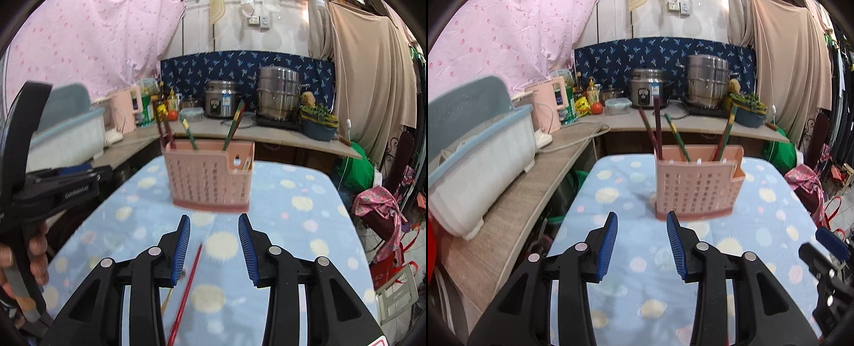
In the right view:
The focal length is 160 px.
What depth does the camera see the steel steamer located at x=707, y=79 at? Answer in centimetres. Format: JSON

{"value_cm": 74.2}

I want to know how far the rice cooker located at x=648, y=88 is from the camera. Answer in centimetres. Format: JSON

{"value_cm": 87.4}

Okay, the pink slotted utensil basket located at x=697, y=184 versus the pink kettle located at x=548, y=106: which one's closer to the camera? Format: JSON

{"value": "pink slotted utensil basket"}

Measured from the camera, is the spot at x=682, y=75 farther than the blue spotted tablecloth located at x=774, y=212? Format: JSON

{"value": true}

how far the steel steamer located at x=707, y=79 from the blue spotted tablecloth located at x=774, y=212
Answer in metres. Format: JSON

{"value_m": 0.750}

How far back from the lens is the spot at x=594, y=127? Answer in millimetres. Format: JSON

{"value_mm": 655}

